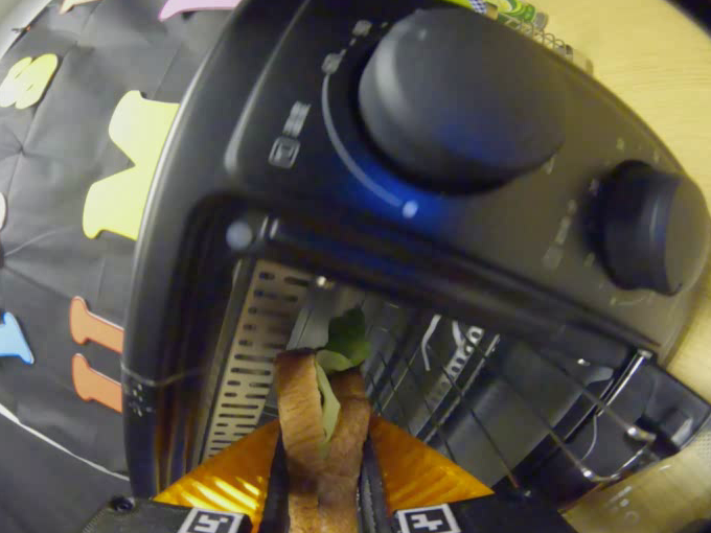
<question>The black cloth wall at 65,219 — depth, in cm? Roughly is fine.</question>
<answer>Approximately 55 centimetres.</answer>
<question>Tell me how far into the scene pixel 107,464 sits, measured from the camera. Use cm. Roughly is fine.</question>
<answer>Roughly 60 centimetres.</answer>
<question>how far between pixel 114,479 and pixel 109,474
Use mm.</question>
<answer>Estimated: 24 millimetres.</answer>
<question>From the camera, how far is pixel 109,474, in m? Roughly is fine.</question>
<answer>Roughly 0.58 metres from the viewpoint.</answer>
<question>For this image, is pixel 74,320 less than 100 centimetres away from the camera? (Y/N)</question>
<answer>Y</answer>
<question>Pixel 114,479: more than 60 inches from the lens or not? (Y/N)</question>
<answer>N</answer>
